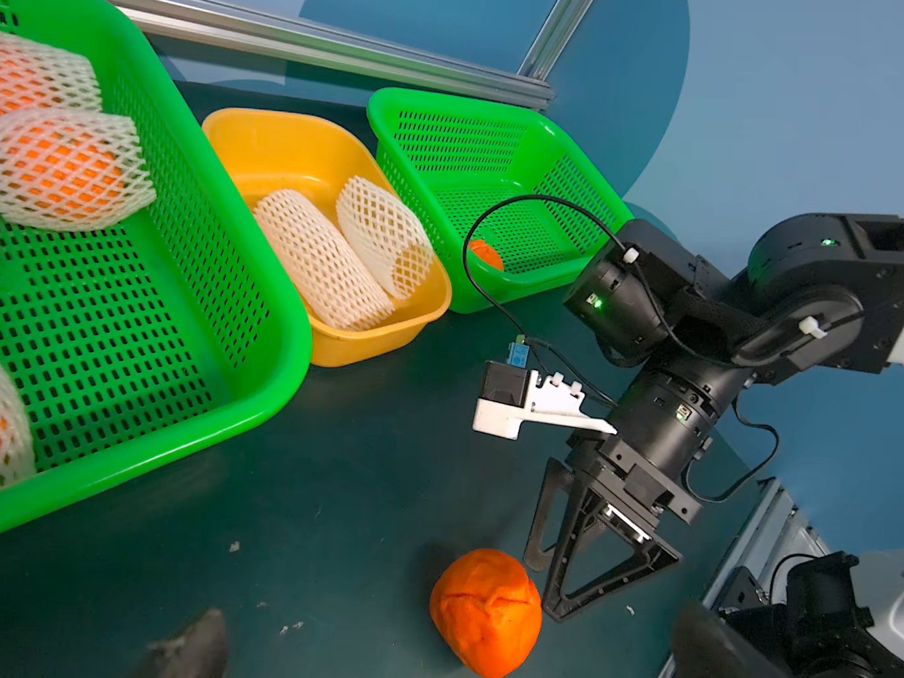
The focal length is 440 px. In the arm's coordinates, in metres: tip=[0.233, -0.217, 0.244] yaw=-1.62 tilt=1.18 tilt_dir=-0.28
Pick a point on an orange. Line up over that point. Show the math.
Orange: at (483, 606)
Where the gripper would land: (263, 670)
Gap right in the picture ≈ 0.119 m
Gap up in the picture ≈ 0.032 m
Picture right, in the arm's axes = (cos(yaw), sin(yaw)) = (cos(-1.62), sin(-1.62)) = (-0.049, -0.999)
Picture up, in the arm's axes = (-sin(yaw), cos(yaw)) = (0.999, -0.049)
Move = gap right · picture right + gap up · picture up = 0.119 · (-0.049, -0.999) + 0.032 · (0.999, -0.049) = (0.026, -0.120) m
New position = tip + move = (0.233, -0.217) + (0.026, -0.120) = (0.259, -0.337) m
Distance to move = √(0.026² + (-0.120)²) = 0.123 m
Already lined up (within 0.02 m)? 0.123 ≥ 0.02, so no
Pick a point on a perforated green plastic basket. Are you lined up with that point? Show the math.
Perforated green plastic basket: at (144, 326)
Where the gripper would land: (263, 670)
Gap right in the picture ≈ -0.129 m
Gap up in the picture ≈ 0.188 m
Picture right, in the arm's axes = (cos(yaw), sin(yaw)) = (cos(-1.62), sin(-1.62)) = (-0.049, -0.999)
Picture up, in the arm's axes = (-sin(yaw), cos(yaw)) = (0.999, -0.049)
Move = gap right · picture right + gap up · picture up = -0.129 · (-0.049, -0.999) + 0.188 · (0.999, -0.049) = (0.194, 0.120) m
New position = tip + move = (0.233, -0.217) + (0.194, 0.120) = (0.427, -0.097) m
Distance to move = √(0.194² + 0.120²) = 0.228 m
Lined up (within 0.02 m)? 0.228 ≥ 0.02, so no
